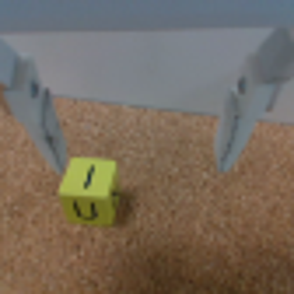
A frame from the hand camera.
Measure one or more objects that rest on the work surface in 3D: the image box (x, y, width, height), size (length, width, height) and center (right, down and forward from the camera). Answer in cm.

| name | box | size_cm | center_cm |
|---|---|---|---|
| yellow cube | [60, 158, 59, 70] | [3.7, 3.4, 3.7] | [-4.0, 3.4, 27.0] |

